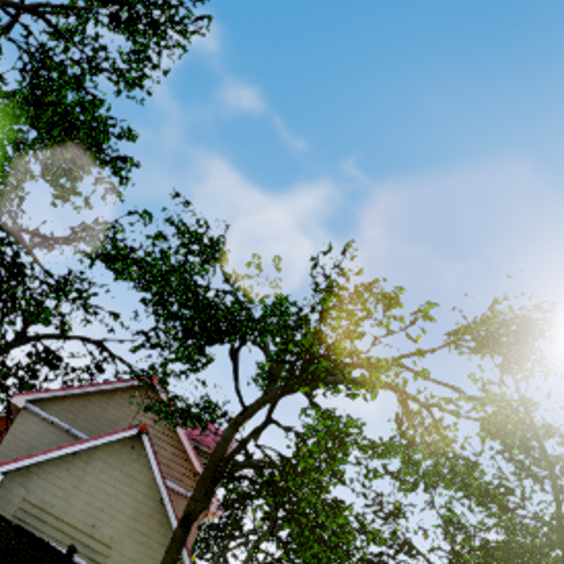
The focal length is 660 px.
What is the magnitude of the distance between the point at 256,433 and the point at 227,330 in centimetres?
362

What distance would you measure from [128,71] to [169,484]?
658 inches

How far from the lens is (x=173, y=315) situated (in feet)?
62.0

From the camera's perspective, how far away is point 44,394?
2452 centimetres

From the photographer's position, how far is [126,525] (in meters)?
19.7

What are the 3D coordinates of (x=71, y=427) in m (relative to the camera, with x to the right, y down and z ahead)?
(-8.27, 5.51, 24.68)

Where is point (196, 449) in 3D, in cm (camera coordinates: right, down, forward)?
(-369, 662, 2666)

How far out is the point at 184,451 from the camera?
26.0 metres

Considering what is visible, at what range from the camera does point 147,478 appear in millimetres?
20378

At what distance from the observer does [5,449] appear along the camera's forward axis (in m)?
23.6

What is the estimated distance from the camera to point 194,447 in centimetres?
2667

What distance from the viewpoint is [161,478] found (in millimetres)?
20264

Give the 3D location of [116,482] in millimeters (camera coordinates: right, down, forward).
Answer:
(-5230, 6064, 19995)

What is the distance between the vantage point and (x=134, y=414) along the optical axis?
1016 inches
